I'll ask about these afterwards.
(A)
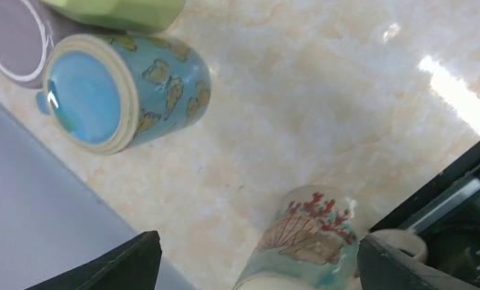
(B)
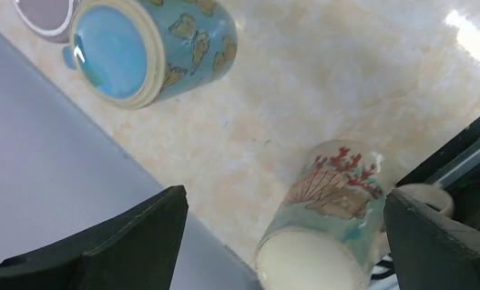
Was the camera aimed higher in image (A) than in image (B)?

yes

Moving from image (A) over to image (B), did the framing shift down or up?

down

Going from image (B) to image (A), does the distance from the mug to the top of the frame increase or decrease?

increase

